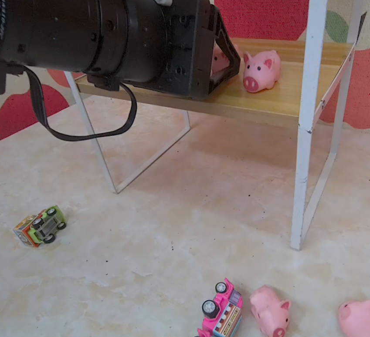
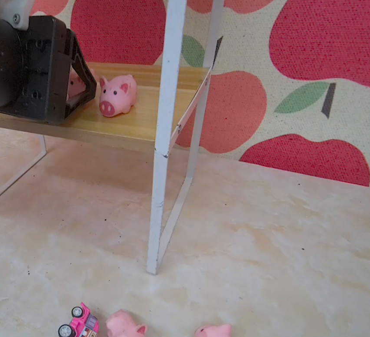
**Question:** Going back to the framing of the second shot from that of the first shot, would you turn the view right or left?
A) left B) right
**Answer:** B) right

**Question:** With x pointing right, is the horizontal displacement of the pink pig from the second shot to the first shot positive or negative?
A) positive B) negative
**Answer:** A) positive

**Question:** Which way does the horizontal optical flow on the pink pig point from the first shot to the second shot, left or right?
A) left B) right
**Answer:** A) left

